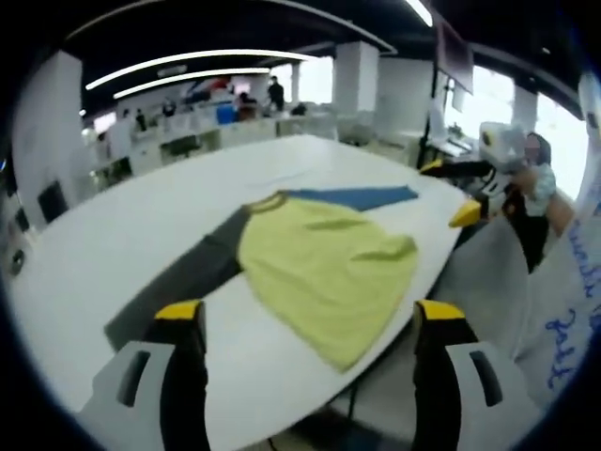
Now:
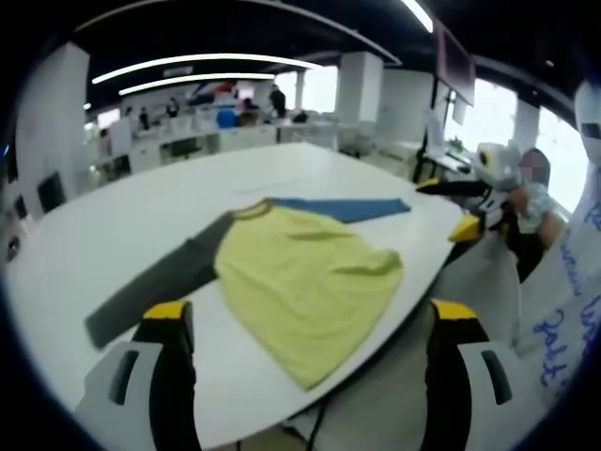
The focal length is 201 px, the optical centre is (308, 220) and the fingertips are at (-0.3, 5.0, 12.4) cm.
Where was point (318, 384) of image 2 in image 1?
[354, 365]
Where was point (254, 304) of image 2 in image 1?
[283, 294]
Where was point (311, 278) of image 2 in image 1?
[333, 265]
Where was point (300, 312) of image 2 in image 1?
[328, 298]
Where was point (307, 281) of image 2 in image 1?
[330, 268]
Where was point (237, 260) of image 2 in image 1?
[259, 253]
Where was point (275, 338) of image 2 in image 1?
[307, 324]
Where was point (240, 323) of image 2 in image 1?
[272, 313]
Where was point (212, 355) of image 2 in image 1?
[244, 345]
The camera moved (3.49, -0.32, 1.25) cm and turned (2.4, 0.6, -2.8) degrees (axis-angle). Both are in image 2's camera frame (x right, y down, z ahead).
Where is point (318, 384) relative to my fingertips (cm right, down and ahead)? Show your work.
Same point in image 1: (354, 365)
Lens distortion: too large to triangulate
Depth ≈ 18.7 cm
Right of the camera ≈ 1.3 cm
Down from the camera ≈ 20.5 cm
From the fingertips = (right, down, depth) - fingertips = (1.3, 20.5, 18.7) - (-0.3, 5.0, 12.4) = (1.6, 15.5, 6.3) cm
Between the fingers? no
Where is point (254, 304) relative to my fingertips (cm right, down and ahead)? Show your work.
Same point in image 1: (283, 294)
Lens distortion: too large to triangulate
Depth ≈ 28.3 cm
Right of the camera ≈ -8.5 cm
Down from the camera ≈ 13.1 cm
From the fingertips = (right, down, depth) - fingertips = (-8.5, 13.1, 28.3) - (-0.3, 5.0, 12.4) = (-8.2, 8.1, 15.9) cm
Between the fingers? no
